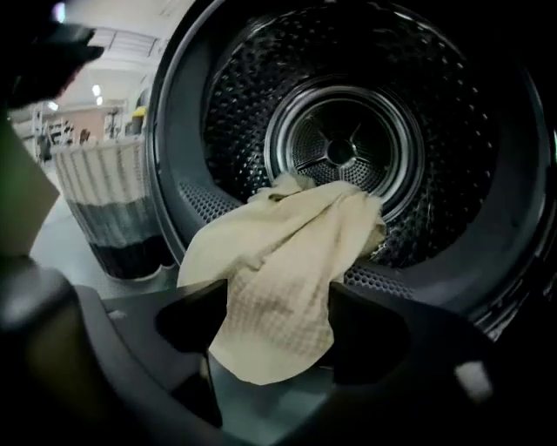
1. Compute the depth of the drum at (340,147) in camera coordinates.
412mm
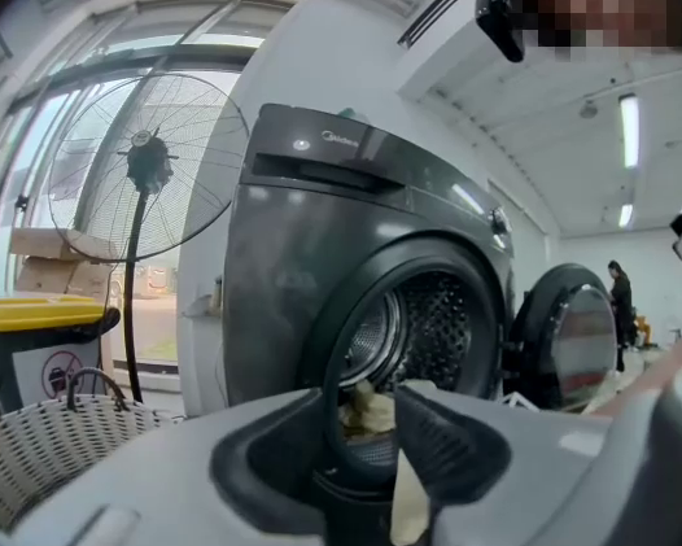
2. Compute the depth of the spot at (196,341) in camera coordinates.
589mm
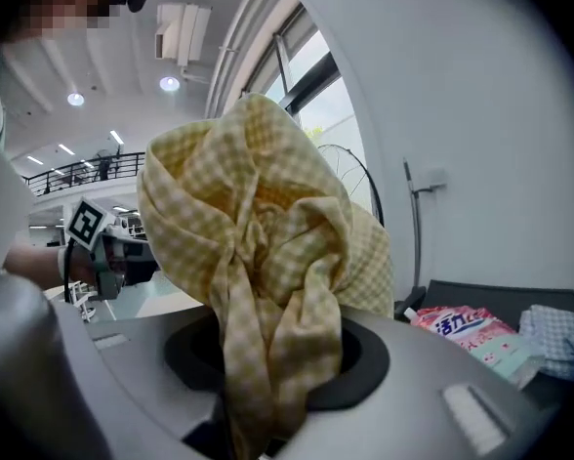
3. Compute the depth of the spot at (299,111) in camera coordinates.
1626mm
